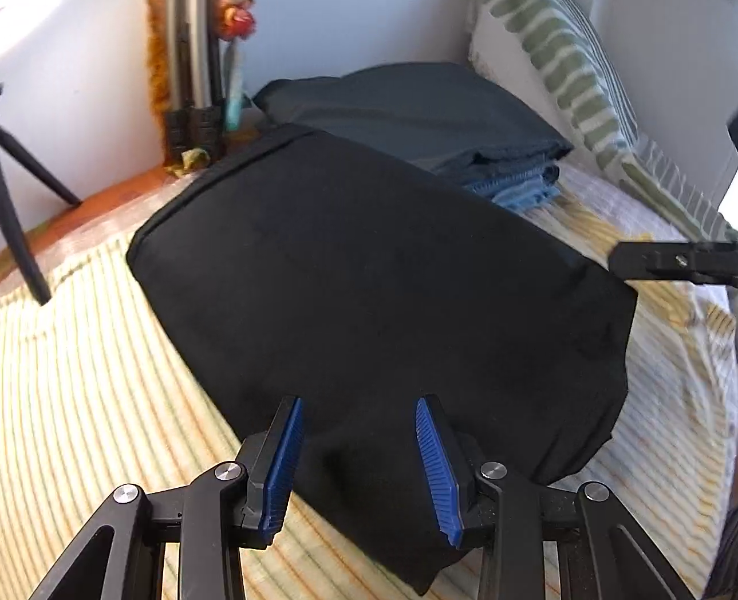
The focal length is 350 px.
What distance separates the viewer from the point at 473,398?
13.6 cm

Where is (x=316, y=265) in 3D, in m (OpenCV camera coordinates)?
(-0.025, -0.016, 0.165)

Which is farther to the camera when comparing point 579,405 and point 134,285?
point 134,285

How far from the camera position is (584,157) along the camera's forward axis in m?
0.531

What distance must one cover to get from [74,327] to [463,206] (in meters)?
0.255

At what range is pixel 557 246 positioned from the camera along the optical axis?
0.173 metres

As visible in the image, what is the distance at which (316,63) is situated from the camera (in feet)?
1.382

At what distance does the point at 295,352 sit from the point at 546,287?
0.412 ft

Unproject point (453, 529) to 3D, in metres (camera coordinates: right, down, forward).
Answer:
(0.018, 0.047, 0.060)

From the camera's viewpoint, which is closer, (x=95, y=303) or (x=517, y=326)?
(x=517, y=326)

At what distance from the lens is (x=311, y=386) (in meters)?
0.139

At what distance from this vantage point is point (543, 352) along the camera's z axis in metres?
0.145

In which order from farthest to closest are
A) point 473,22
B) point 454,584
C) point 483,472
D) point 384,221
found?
point 473,22, point 384,221, point 454,584, point 483,472

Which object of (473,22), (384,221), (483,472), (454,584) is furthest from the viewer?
(473,22)

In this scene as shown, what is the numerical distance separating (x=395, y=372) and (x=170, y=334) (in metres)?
0.120

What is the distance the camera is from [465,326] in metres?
0.154

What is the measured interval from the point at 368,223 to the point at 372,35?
468 millimetres

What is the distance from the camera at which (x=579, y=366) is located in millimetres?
141

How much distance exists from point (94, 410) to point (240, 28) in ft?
1.149

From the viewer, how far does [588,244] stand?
0.296m

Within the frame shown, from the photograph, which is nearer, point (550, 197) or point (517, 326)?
point (517, 326)

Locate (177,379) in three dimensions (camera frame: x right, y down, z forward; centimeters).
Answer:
(-10.0, 4.1, 16.1)

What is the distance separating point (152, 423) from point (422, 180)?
0.197 meters
